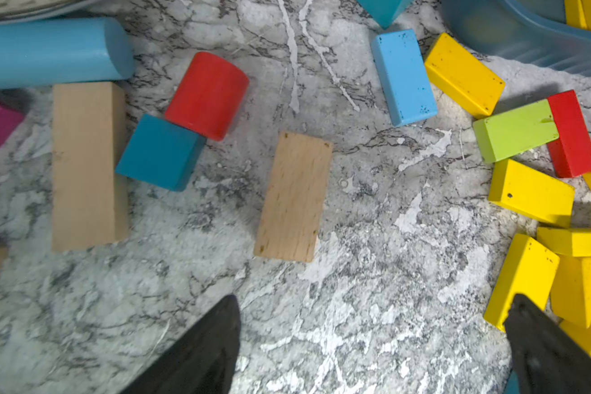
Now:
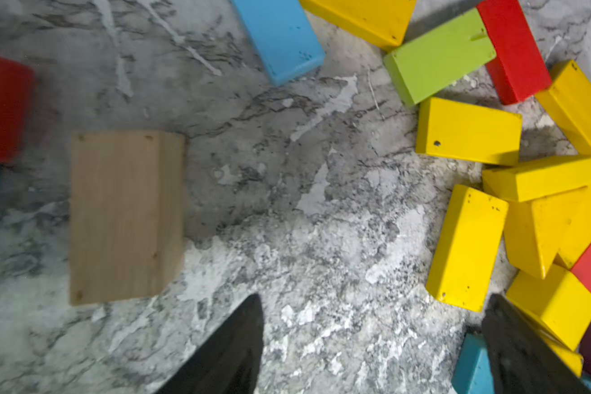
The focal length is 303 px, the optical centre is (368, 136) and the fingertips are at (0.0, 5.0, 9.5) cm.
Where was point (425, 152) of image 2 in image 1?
[499, 201]
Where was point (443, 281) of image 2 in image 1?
[503, 312]
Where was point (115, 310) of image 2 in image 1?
[252, 274]
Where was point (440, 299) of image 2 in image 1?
[500, 327]
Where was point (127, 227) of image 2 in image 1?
[301, 205]
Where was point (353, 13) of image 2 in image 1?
[461, 86]
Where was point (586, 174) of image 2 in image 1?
out of view
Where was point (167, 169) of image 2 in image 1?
[327, 170]
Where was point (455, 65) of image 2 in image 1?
[528, 138]
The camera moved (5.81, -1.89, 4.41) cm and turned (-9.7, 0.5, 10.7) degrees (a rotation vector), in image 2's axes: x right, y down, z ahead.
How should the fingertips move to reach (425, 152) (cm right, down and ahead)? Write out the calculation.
Same point in image 1: (499, 201)
Lens distortion: small
Corrected for the turn = (499, 201) rotated by (9.7, -0.5, -10.7) degrees = (499, 124)
Disparity in x = 499 - 425 = 74 px
Pixels from centre = 499 - 368 = 131 px
Depth = (focal length * move right - pixels from centre * move ahead) / disparity = (303 * 5.81 - 131 * 4.41) / 74 = (1760.43 - 577.71) / 74 = 1182.72 / 74 = 16.0 cm
Right of the camera = (x - centre x) * depth / focal length = (425 - 368) * 16.0 / 303 = 3.0 cm
Down from the camera = (y - centre y) * depth / focal length = (152 - 136) * 16.0 / 303 = 0.8 cm
From the fingertips = (right, down, depth) - fingertips = (3.0, 0.8, 16.0) - (0.0, 5.0, 9.5) = (3.0, -4.2, 6.5) cm
Between the fingers? no
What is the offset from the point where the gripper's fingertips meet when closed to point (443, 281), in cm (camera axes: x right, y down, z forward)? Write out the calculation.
Same point in image 1: (503, 312)
Lens distortion: small
Corrected for the turn = (503, 312) rotated by (9.7, -0.5, -10.7) degrees = (514, 224)
Disparity in x = 514 - 443 = 71 px
Pixels from centre = 514 - 368 = 146 px
Depth = (focal length * move right - pixels from centre * move ahead) / disparity = (303 * 5.81 - 146 * 4.41) / 71 = (1760.43 - 643.86) / 71 = 1116.57 / 71 = 15.7 cm
Right of the camera ≈ 3.9 cm
Down from the camera ≈ 7.0 cm
From the fingertips = (right, down, depth) - fingertips = (3.9, 7.0, 15.7) - (0.0, 5.0, 9.5) = (3.9, 2.0, 6.2) cm
Between the fingers? no
